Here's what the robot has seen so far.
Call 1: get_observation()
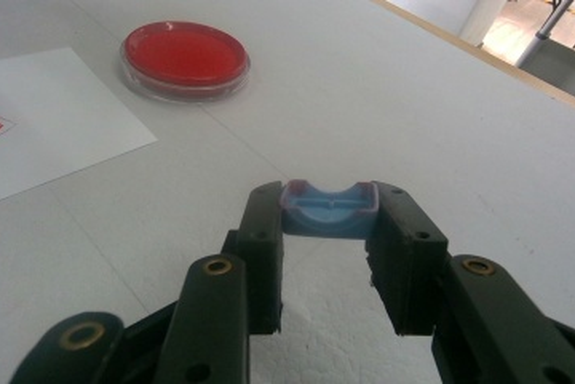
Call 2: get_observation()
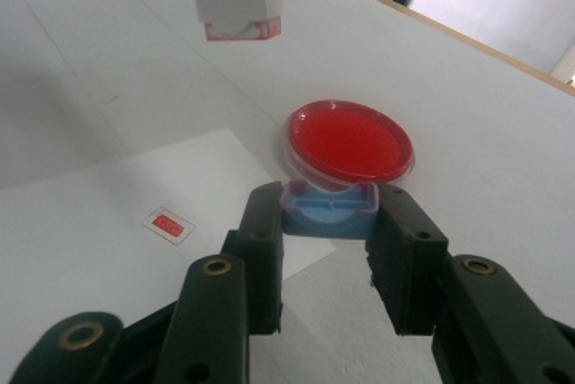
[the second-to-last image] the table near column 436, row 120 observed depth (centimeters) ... 26
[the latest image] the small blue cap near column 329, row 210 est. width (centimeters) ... 1
